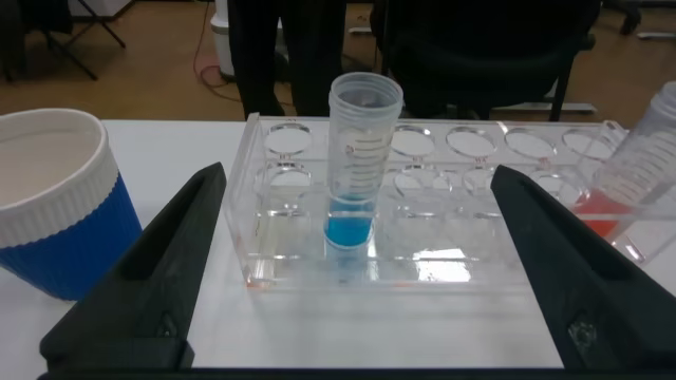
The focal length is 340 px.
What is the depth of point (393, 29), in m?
0.778
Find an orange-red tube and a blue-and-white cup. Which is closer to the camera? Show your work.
Orange-red tube: pixel (634, 179), depth ≈ 16.9 cm
Blue-and-white cup: pixel (53, 201), depth ≈ 14.0 cm
Compare the depths: 14.0 < 16.9
Closer: blue-and-white cup
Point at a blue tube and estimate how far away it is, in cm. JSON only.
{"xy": [361, 170], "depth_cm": 15.6}
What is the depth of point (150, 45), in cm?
210.9
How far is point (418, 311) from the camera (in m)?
0.199
